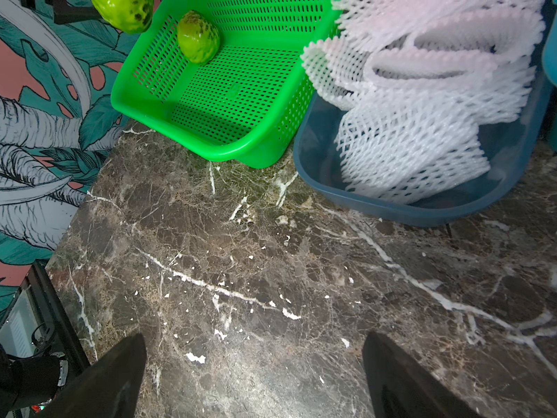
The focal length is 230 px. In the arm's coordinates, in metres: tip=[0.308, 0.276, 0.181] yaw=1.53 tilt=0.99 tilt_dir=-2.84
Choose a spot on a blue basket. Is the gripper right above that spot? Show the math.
Blue basket: at (507, 140)
Going straight down, the gripper lands at: (329, 340)
Offset right in the image ≈ 0.154 m
Offset up in the image ≈ 0.125 m
Image right, in the arm's axes = (cos(yaw), sin(yaw)) = (cos(1.53), sin(1.53)) = (0.041, 0.999)
Image up, in the arm's axes = (-sin(yaw), cos(yaw)) = (-0.999, 0.041)
Move = offset right × image right + offset up × image up = 0.154 × (0.041, 0.999) + 0.125 × (-0.999, 0.041) = (-0.119, 0.159) m
Target = tip + move = (0.308, 0.276) + (-0.119, 0.159) = (0.189, 0.435) m
Distance to move = √((-0.119)² + 0.159²) = 0.199 m
Lined up (within 0.02 m)? 0.199 ≥ 0.02, so no
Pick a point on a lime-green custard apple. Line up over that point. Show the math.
Lime-green custard apple: at (128, 15)
Going straight down, the gripper lands at: (329, 340)
Offset right in the image ≈ -0.154 m
Offset up in the image ≈ 0.325 m
Image right, in the arm's axes = (cos(yaw), sin(yaw)) = (cos(1.53), sin(1.53)) = (0.041, 0.999)
Image up, in the arm's axes = (-sin(yaw), cos(yaw)) = (-0.999, 0.041)
Move = offset right × image right + offset up × image up = -0.154 × (0.041, 0.999) + 0.325 × (-0.999, 0.041) = (-0.331, -0.141) m
Target = tip + move = (0.308, 0.276) + (-0.331, -0.141) = (-0.023, 0.135) m
Distance to move = √((-0.331)² + (-0.141)²) = 0.360 m
Lined up to begin with (within 0.02 m)? 0.360 ≥ 0.02, so no
